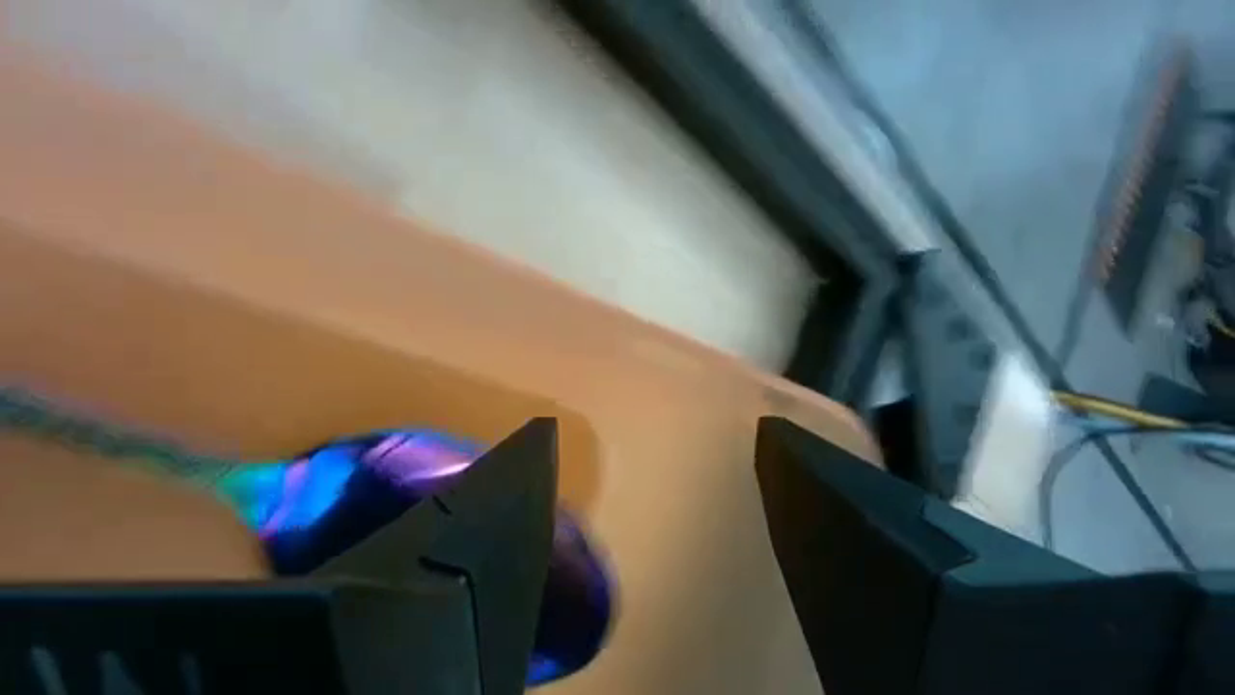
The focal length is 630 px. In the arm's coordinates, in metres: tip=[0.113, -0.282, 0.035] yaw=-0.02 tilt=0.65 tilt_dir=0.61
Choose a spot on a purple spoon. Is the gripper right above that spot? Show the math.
Purple spoon: pixel (396, 481)
Where the gripper would land: (549, 423)
Offset right in the image ~ -0.038 m
Offset up in the image ~ -0.009 m
Image right, in the arm's axes = (cos(yaw), sin(yaw)) = (cos(-0.02), sin(-0.02)) = (1.000, -0.020)
Image up, in the arm's axes = (-sin(yaw), cos(yaw)) = (0.020, 1.000)
Move = offset right * image right + offset up * image up = -0.038 * (1.000, -0.020) + (-0.009) * (0.020, 1.000) = (-0.038, -0.008) m
Goal = tip + move = (0.113, -0.282) + (-0.038, -0.008) = (0.075, -0.290) m
Length of the move = sqrt((-0.038)**2 + (-0.008)**2) = 0.039 m
Lined up (within 0.02 m)? 0.039 >= 0.02, so no
